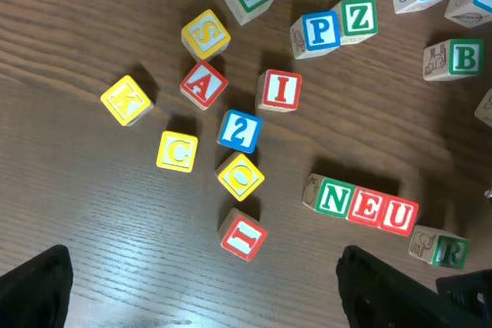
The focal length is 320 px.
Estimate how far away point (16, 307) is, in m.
0.072
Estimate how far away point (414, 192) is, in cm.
30.4
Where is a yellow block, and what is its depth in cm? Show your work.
Pixel: (127, 102)
Edge pixels: (113, 85), (139, 117)
Size in the image = sqrt((139 - 113)**2 + (117 - 85)**2) = 41 px
Actual size ~ 3.3 cm
Distance from the camera = focal length * actual size / size in the image = 320 * 3.3 / 41 = 25.8 cm
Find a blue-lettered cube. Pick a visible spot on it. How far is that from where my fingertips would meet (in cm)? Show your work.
Where the fingertips would meet: at (199, 264), depth ~ 9.5 cm
Blue-lettered cube: at (315, 30), depth ~ 25.9 cm
Forward = object depth - fingertip depth = 25.9 - 9.5 = 16.4 cm
Right of the fingertips ~ 9.4 cm
Down from the fingertips ~ -13.3 cm
Distance = sqrt(forward**2 + right**2 + down**2) = sqrt(16.4**2 + 9.4**2 + (-13.3)**2) = 23.1 cm
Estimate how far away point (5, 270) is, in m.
0.287
